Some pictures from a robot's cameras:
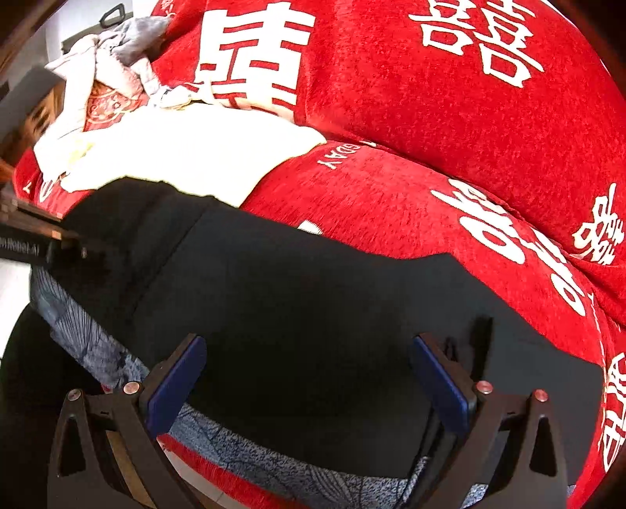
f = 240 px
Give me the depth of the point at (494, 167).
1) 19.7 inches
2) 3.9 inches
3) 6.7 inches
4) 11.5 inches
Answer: 4
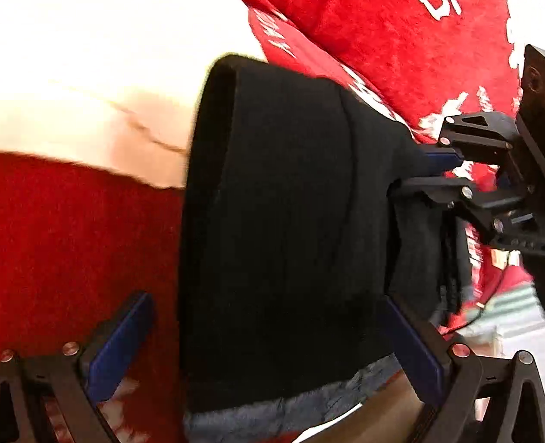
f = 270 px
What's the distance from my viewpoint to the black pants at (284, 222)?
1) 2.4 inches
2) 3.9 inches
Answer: 2
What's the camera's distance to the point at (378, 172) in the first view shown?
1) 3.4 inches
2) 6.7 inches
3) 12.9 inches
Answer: 3
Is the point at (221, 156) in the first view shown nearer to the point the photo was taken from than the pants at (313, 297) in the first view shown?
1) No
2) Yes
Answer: 1
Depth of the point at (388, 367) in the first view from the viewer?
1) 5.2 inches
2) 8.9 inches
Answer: 1
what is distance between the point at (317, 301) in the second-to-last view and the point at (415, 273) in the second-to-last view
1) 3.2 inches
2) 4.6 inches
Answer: 1
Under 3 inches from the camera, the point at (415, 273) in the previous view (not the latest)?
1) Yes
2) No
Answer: 2
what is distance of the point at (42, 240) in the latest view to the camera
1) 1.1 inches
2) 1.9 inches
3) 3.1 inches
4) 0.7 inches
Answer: 3
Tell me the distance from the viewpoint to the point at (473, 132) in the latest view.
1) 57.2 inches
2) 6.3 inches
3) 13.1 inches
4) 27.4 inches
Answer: 2
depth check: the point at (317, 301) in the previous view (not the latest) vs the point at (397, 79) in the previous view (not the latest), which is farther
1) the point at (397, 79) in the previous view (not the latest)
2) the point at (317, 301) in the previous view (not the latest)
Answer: 1
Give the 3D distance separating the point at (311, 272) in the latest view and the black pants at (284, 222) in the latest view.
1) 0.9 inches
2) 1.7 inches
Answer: 1
